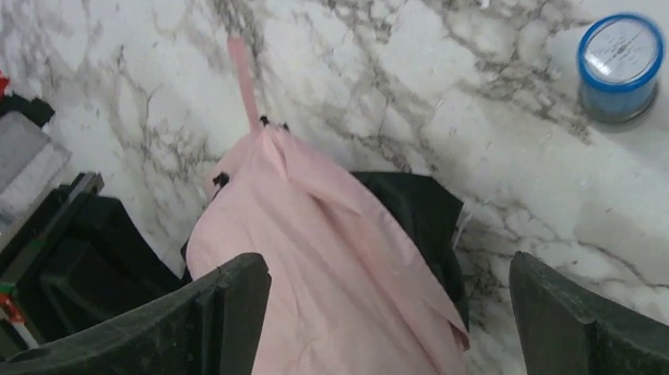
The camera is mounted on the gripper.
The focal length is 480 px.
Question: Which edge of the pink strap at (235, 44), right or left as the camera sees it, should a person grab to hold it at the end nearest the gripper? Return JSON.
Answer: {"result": "right"}

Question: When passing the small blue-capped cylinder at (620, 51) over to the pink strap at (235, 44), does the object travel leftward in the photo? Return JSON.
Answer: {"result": "yes"}

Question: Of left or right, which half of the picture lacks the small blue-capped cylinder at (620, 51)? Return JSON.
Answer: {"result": "left"}

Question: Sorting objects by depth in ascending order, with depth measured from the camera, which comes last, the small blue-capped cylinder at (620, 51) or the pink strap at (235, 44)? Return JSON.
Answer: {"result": "the pink strap"}

